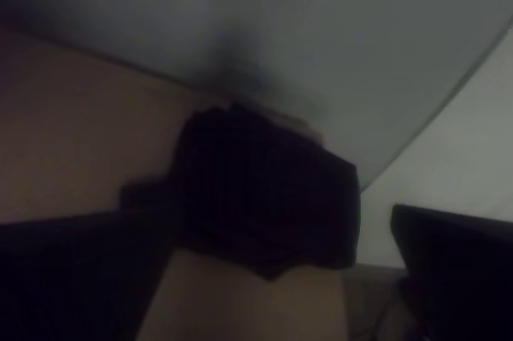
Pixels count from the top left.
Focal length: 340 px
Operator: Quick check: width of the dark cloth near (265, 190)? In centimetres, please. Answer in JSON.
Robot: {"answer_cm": 27.9}
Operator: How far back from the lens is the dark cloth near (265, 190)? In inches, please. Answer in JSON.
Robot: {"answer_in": 17.7}
